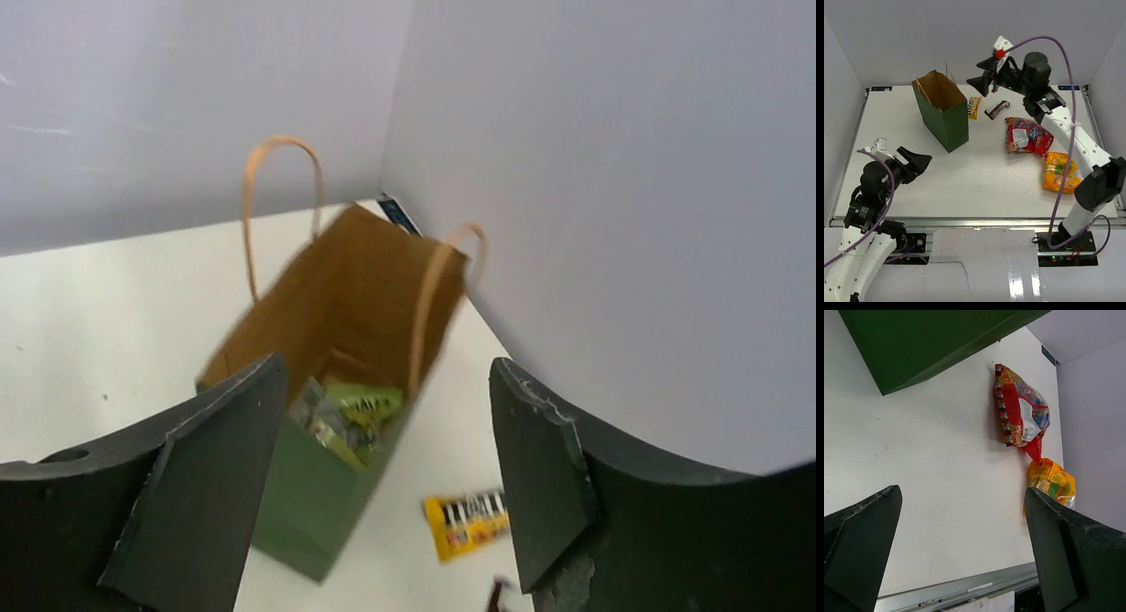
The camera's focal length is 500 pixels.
<question>I need to line up with the green packet located at [366, 408]. How far sideways?
1: 44 mm to the left
2: 44 mm to the right</question>
<answer>1: 44 mm to the left</answer>
<question>How should I move, left or right, to get my gripper in line with the bag located at [338, 300]?
1: left
2: right</question>
<answer>1: left</answer>
<question>How far ahead, along the approach direction, is the green packet located at [366, 408] from the gripper fingers?
1: 22 mm
2: 47 mm
3: 97 mm
4: 200 mm</question>
<answer>4: 200 mm</answer>
<question>Checking: how far is the bag located at [338, 300] from my camera right now?
1: 508 mm
2: 1010 mm</question>
<answer>1: 508 mm</answer>
